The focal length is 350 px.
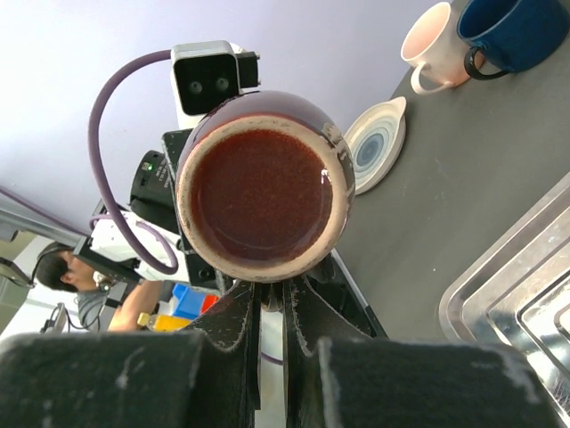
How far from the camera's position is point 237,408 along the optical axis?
5.0 centimetres

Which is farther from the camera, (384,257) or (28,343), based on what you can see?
(384,257)

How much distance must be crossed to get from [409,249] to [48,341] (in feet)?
1.598

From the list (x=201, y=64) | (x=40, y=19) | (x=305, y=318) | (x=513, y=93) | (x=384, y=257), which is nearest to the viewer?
(x=305, y=318)

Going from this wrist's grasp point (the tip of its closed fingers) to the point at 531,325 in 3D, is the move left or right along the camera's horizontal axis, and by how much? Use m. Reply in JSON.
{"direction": "right", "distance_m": 0.225}

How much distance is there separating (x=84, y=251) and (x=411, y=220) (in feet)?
1.485

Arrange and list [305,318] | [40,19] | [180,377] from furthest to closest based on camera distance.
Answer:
1. [40,19]
2. [305,318]
3. [180,377]

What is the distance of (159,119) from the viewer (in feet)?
2.230

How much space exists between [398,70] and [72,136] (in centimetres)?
66.0

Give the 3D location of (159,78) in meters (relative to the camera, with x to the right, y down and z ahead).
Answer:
(-0.232, -0.258, 0.644)

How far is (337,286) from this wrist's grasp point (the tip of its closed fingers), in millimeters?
413

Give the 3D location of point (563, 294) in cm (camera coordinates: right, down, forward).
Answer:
(24.0, 6.7, 29.8)

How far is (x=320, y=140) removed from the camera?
0.088m

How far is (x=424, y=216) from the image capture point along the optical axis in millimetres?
480

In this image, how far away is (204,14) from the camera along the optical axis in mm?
613

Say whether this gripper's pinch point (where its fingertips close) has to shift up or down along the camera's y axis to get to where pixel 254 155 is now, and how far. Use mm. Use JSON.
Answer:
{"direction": "up", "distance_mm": 36}

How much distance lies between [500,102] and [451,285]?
0.244 meters

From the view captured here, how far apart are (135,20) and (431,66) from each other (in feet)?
1.628

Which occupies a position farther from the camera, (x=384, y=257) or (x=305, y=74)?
(x=305, y=74)

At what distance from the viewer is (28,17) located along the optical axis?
572 millimetres

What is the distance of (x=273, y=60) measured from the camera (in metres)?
0.665

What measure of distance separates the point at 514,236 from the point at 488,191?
7.5 cm

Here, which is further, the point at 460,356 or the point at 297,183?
the point at 297,183

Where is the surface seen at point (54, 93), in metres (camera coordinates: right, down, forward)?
(-0.421, -0.226, 0.631)

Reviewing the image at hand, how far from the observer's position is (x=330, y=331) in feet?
0.249

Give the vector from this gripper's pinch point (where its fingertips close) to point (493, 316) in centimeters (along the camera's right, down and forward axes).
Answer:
(21.0, 7.8, 19.2)

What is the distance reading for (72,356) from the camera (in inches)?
1.28
